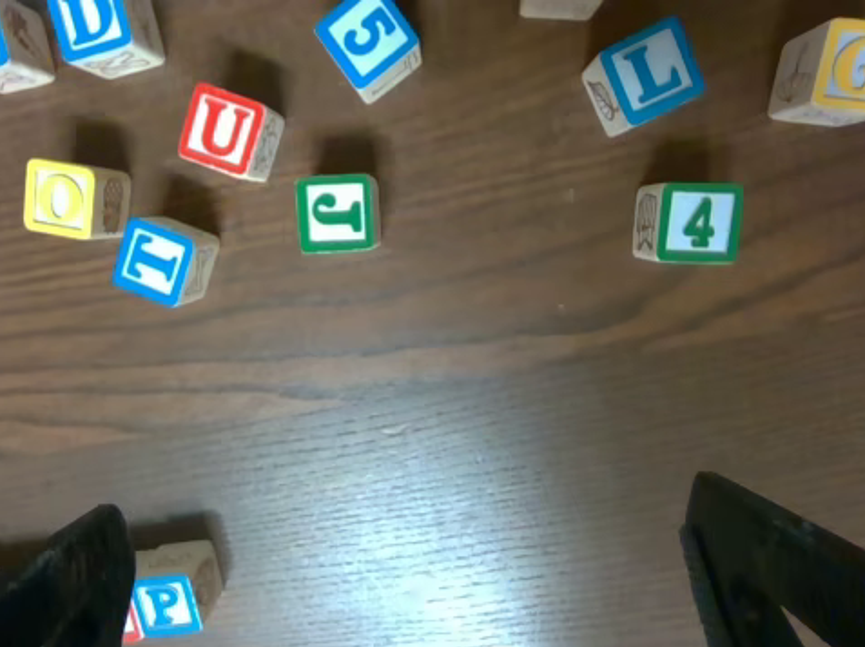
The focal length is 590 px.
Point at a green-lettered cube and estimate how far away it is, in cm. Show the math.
Location: (688, 220)
Opposite edges: (688, 183), (688, 263)
Apparent size = 263 - 183 = 80 px
True size ~ 3.0 cm
Distance = focal length * true size / apparent size = 590 * 3.0 / 80 = 22.1 cm
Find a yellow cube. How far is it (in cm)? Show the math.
Location: (75, 193)
Opposite edges: (71, 238), (81, 164)
Apparent size = sqrt((81 - 71)**2 + (238 - 164)**2) = 75 px
True size ~ 3.1 cm
Distance = focal length * true size / apparent size = 590 * 3.1 / 75 = 24.4 cm
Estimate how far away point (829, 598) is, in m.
0.065
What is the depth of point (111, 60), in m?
0.242
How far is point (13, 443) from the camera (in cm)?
30.0
